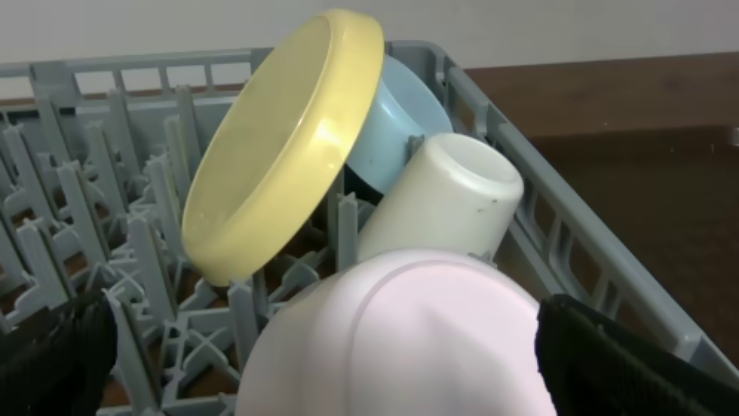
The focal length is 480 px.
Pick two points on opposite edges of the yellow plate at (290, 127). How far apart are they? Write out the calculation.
True span ≈ 16.1 cm
Opposite edges: (201, 270), (363, 15)
Span in pixels = √((363 − 201)² + (270 − 15)²) = 302 px
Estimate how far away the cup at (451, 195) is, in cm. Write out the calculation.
True span ≈ 7.0 cm
Opposite edges: (386, 197), (521, 194)
Span in pixels = √((521 − 386)² + (197 − 194)²) = 135 px
Depth = focal length × true span / span in pixels = 480 × 7.0 / 135 = 24.9 cm
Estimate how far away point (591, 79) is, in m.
0.587
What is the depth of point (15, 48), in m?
0.561
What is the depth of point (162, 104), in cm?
43.5
